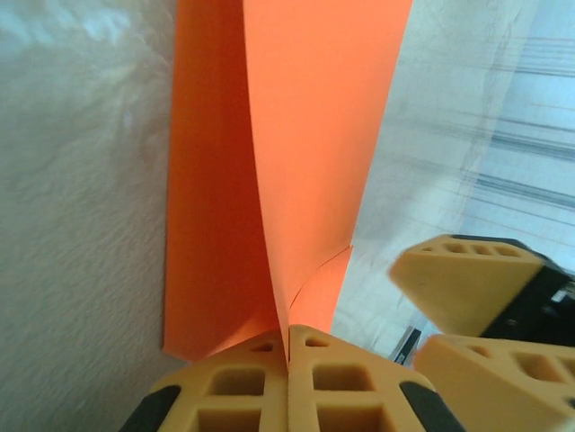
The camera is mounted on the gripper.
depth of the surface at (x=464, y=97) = 26.4 cm
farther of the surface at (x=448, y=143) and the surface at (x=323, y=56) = the surface at (x=448, y=143)
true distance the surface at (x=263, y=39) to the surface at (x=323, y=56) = 2.7 cm
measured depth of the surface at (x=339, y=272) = 15.6 cm
